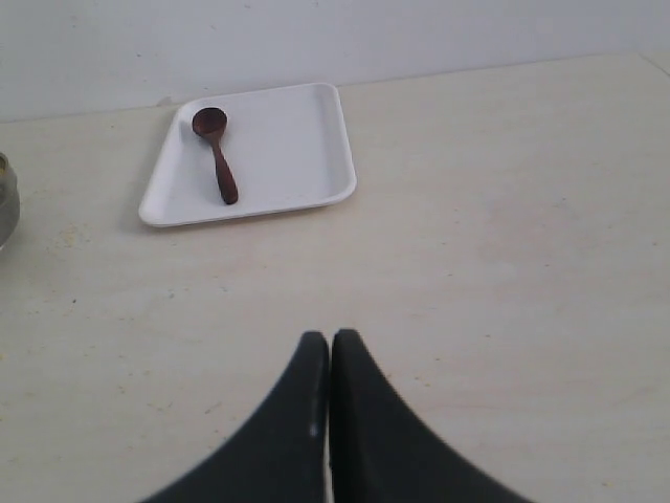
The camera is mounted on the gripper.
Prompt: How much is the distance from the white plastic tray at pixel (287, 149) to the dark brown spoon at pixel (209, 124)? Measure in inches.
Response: 4.0 in

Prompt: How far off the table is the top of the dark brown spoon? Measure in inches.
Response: 0.7 in

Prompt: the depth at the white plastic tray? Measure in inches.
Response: 21.3 in

